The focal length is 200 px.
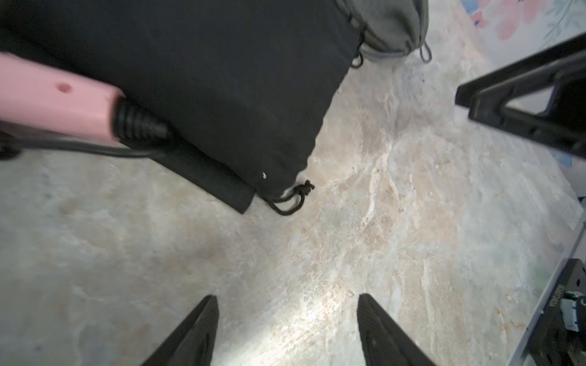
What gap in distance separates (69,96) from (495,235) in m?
0.44

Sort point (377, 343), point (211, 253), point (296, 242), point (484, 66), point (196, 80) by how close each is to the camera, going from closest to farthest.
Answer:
point (377, 343), point (196, 80), point (211, 253), point (296, 242), point (484, 66)

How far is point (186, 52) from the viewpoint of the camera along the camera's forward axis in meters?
0.12

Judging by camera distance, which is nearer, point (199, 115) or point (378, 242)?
point (199, 115)

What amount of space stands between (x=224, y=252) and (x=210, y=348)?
6.8 cm

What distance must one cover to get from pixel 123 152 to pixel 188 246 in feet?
0.24

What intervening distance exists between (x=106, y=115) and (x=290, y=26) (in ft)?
0.45

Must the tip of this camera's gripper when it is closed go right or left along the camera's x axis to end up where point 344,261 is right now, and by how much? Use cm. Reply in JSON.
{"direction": "right", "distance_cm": 4.9}

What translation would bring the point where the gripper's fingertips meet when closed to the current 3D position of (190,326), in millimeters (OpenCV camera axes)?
(-35, -4, -22)

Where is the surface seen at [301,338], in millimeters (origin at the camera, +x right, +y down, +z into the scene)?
(10, 106, 152)

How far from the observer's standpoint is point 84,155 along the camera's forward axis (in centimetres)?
13.3

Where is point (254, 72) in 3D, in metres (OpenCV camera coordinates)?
(-0.023, -0.071, 0.136)

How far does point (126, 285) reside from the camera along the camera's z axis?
125 millimetres

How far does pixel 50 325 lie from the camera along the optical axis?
109mm

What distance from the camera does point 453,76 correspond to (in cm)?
33.9

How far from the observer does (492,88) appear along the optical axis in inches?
4.51

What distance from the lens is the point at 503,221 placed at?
0.936 ft

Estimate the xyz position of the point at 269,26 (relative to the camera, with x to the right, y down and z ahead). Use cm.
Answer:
(-1.4, -11.1, 15.1)

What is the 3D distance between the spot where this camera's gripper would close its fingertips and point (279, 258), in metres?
0.07

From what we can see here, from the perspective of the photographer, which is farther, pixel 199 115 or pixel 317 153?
pixel 317 153

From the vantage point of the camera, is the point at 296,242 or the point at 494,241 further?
the point at 494,241

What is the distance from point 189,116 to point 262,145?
4.8cm

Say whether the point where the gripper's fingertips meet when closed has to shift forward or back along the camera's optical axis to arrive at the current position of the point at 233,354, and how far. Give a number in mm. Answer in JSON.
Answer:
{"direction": "forward", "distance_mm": 40}

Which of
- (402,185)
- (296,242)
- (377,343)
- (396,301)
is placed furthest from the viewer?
(402,185)

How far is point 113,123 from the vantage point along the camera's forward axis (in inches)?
4.85

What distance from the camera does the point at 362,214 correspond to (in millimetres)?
201

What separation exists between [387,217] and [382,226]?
0.038ft
